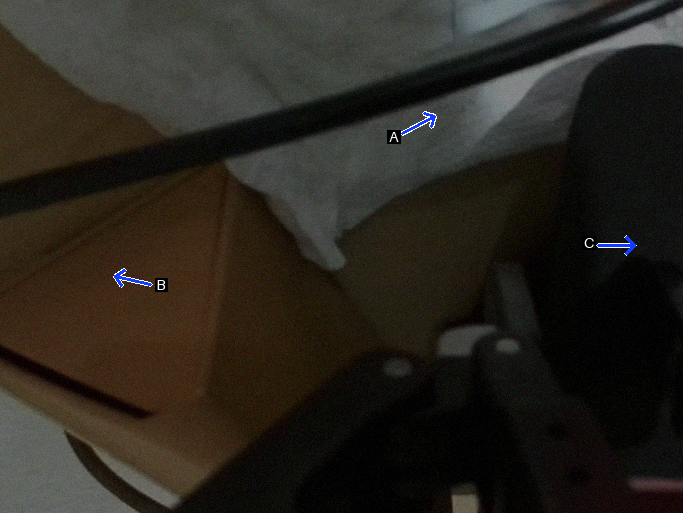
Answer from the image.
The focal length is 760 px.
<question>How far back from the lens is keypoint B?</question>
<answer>Around 17.5 centimetres</answer>
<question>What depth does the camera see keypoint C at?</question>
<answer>Around 18.1 centimetres</answer>
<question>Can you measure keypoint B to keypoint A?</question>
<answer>Around 8.3 centimetres</answer>
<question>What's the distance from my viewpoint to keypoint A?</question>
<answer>Around 18.8 centimetres</answer>
